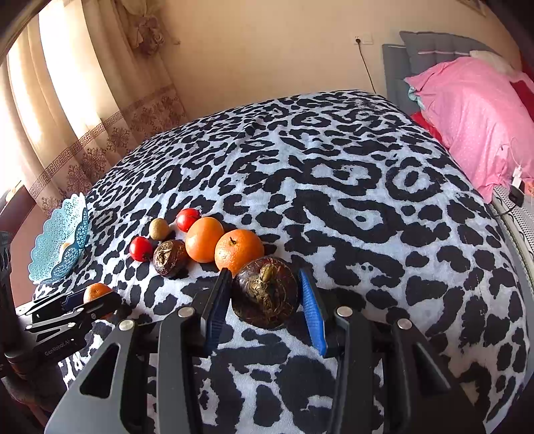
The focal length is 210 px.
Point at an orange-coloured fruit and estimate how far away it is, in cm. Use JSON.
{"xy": [238, 247], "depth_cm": 15.0}
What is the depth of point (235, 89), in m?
1.391
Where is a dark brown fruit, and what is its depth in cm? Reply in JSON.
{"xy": [266, 295], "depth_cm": 10.1}
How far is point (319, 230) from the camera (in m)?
0.176
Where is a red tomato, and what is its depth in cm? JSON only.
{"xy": [140, 246], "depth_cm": 19.9}
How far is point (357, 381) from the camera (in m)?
0.040
